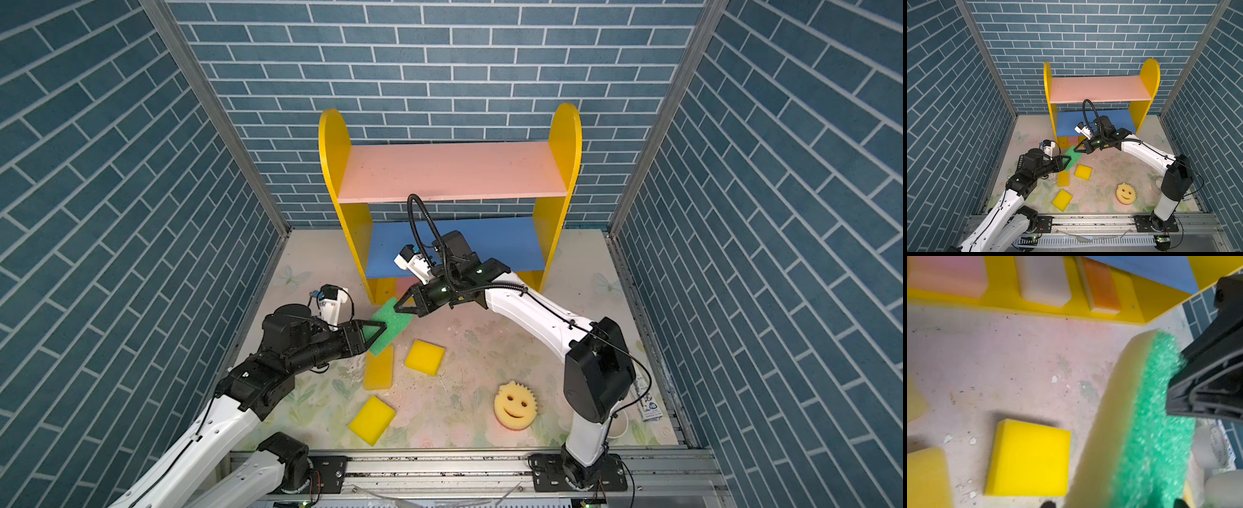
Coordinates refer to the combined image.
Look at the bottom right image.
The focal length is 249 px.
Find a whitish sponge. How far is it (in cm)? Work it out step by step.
Location: (1042, 274)
Endpoints: (1017, 273), (1065, 264)
Size in the image = √((1065 - 1017)² + (273 - 264)²) = 49 px
True size ≈ 7.2 cm
Distance = focal length × true size / size in the image = 249 × 7.2 / 49 = 36.6 cm
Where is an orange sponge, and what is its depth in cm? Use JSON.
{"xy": [1100, 285], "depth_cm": 45.1}
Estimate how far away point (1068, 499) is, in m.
0.08
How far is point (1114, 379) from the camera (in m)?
0.10
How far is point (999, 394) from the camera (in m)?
0.29
